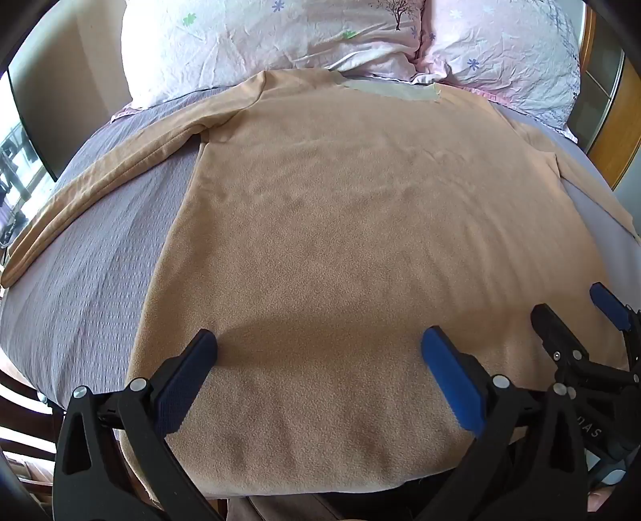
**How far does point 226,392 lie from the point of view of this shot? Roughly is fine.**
10 centimeters

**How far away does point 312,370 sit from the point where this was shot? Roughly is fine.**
10 centimeters

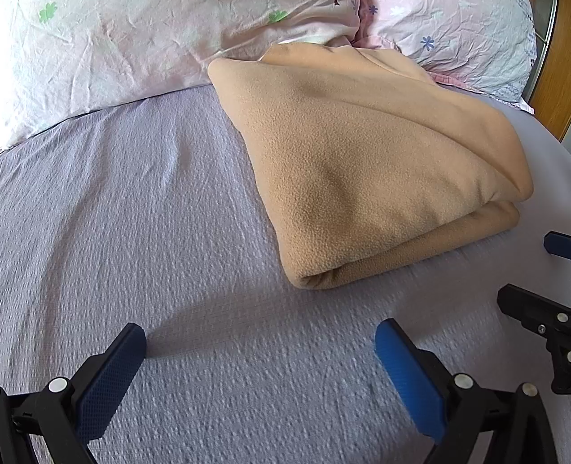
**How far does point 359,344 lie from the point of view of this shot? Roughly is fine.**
11 centimeters

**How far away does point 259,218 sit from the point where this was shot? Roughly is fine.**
15 centimeters

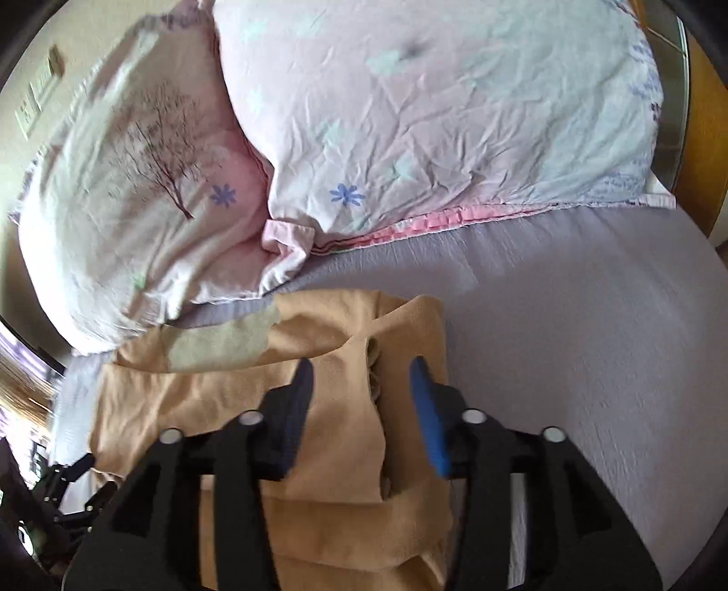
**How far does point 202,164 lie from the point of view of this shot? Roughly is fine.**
20 centimeters

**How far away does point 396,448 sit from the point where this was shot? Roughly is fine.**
12 centimeters

